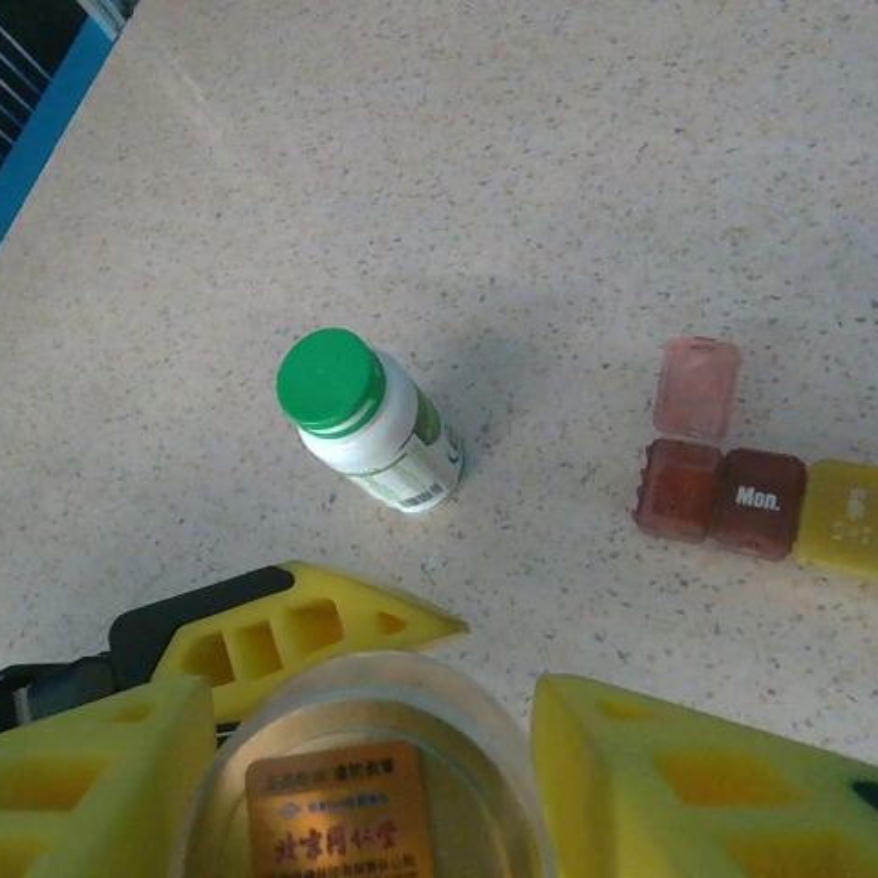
If a grasp were aimed at the exact centre of this view, on which side of the gripper would the dark red container at x=681, y=491 be, right or left? -> right
In a vertically flipped version of this photo, is the yellow container at x=851, y=518 on the left or right? -> right
